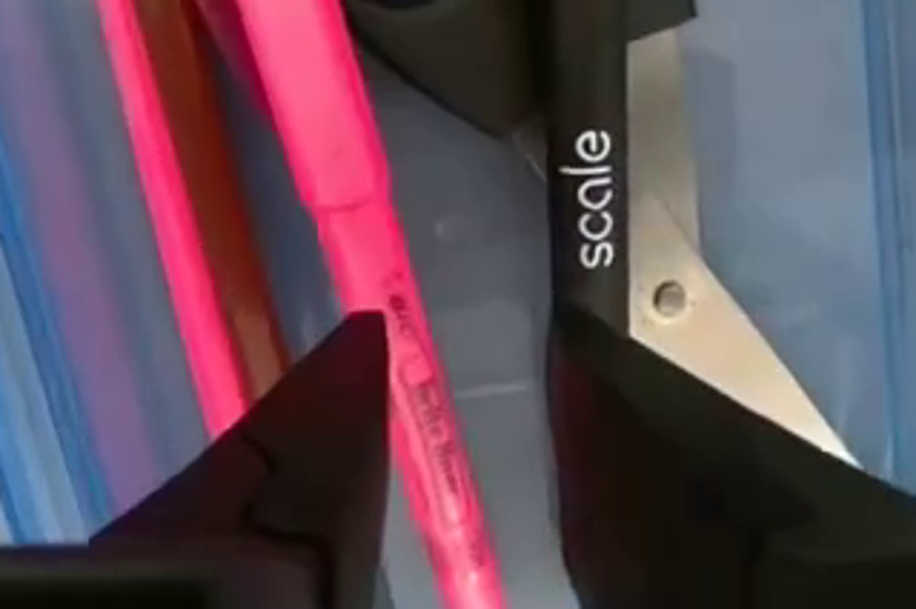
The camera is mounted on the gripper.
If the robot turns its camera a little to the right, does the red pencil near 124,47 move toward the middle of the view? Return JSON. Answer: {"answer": "no"}
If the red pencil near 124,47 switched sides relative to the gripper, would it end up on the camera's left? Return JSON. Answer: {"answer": "no"}
